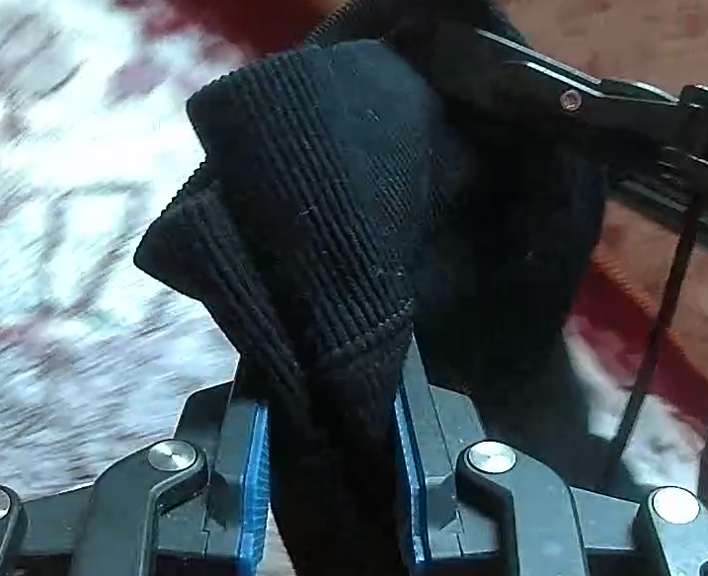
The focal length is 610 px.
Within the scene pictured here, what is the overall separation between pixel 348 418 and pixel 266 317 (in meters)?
0.023

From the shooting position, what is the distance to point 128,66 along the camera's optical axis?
0.285 m

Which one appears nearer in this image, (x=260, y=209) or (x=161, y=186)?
(x=260, y=209)

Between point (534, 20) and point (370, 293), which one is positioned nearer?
point (370, 293)

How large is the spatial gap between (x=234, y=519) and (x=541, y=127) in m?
0.109

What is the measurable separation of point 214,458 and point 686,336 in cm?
59.3

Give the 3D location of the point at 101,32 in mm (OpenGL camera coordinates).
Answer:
(-138, 136, -289)

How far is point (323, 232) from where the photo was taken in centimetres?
10.1

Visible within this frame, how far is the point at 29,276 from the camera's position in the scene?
18.9 centimetres

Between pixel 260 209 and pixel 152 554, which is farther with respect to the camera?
pixel 260 209

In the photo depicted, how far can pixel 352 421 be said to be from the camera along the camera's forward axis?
0.104m

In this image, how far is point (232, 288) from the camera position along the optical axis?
9.9 cm

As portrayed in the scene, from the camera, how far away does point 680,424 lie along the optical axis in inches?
18.68

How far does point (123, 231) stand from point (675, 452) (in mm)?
416

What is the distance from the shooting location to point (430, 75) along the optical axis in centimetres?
15.6

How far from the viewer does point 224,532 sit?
0.076 metres

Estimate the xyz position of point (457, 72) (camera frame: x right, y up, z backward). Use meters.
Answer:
(0.028, 0.056, -0.152)
